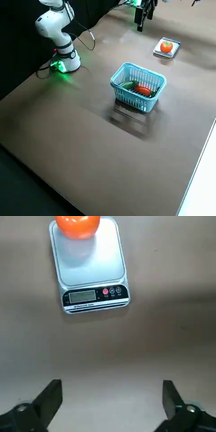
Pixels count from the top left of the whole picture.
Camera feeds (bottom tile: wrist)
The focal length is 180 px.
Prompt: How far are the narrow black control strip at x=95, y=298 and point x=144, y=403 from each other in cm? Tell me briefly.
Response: Somewhere around 26.2 centimetres.

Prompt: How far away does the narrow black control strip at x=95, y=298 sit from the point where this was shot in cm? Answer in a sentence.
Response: It's about 38.2 centimetres away.

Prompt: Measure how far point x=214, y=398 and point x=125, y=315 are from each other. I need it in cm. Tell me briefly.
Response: roughly 30.3 centimetres

